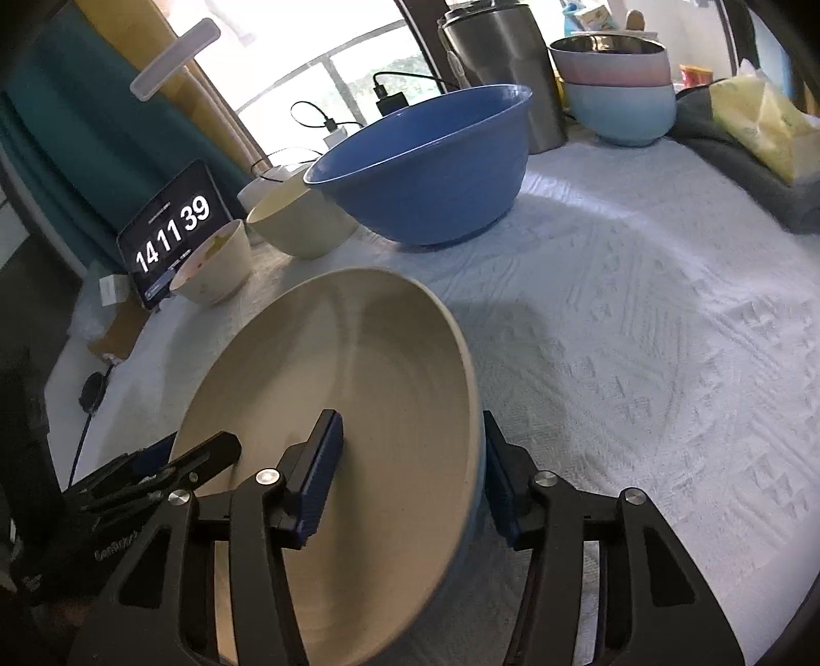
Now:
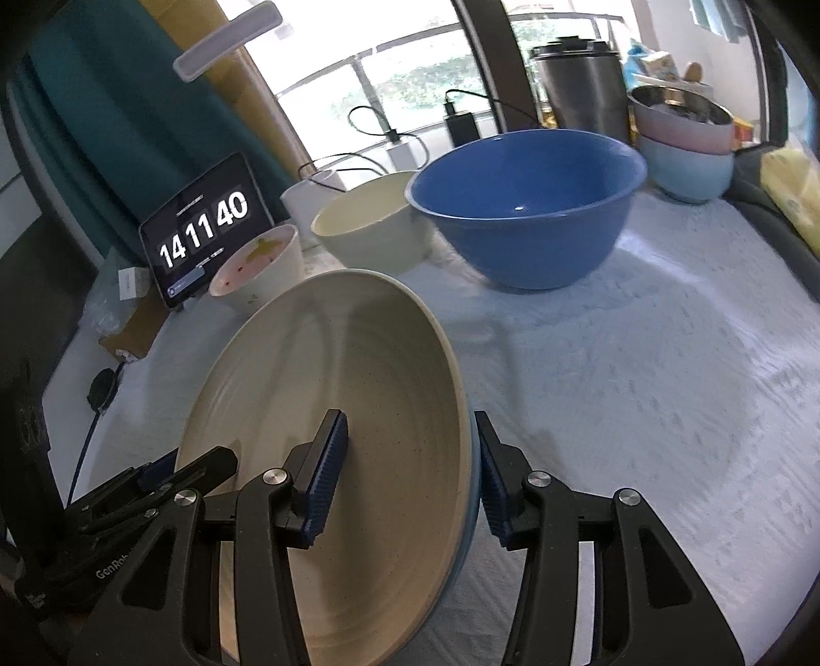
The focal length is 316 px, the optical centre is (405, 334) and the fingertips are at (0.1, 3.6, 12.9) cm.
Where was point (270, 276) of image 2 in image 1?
[216, 267]
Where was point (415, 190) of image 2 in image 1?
[322, 166]
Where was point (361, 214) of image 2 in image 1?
[285, 199]
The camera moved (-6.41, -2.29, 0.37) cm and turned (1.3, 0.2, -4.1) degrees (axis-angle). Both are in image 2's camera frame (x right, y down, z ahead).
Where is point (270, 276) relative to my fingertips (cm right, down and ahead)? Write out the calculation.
Match in image 1: (216, 267)
Lens distortion: too large to triangulate
Depth ~ 27.8 cm
Right of the camera ~ -12.8 cm
Down from the camera ~ -5.5 cm
Offset = (right, down, depth) - fingertips = (-12.8, -5.5, 27.8) - (0.1, 3.6, 12.9) = (-12.9, -9.1, 14.9) cm
Between the fingers? no
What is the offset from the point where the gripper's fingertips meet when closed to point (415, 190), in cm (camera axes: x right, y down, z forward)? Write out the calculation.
Match in image 1: (322, 166)
Lens distortion: too large to triangulate
Depth ~ 20.4 cm
Right of the camera ~ 0.7 cm
Down from the camera ~ -10.0 cm
Offset = (right, down, depth) - fingertips = (0.7, -10.0, 20.4) - (0.1, 3.6, 12.9) = (0.6, -13.6, 7.5) cm
Between the fingers? no
